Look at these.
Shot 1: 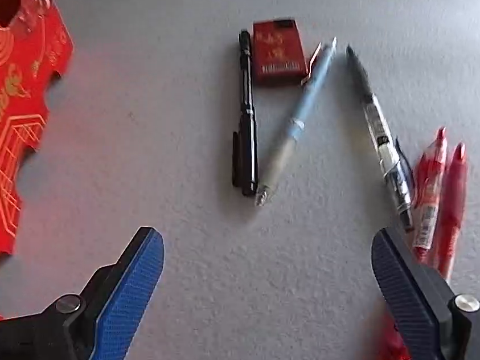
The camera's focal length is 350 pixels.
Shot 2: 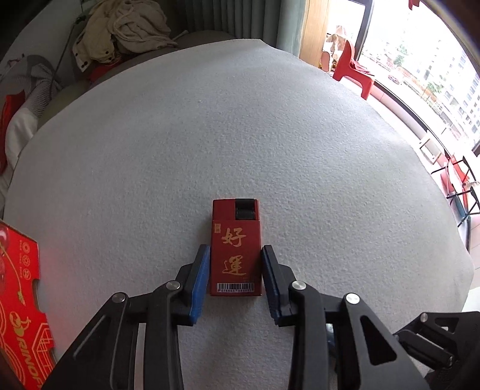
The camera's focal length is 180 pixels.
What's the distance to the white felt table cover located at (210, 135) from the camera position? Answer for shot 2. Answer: 7.0 inches
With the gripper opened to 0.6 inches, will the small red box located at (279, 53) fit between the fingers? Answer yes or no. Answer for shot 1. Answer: no
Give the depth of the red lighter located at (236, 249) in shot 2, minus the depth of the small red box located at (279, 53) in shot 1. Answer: -4.6 inches
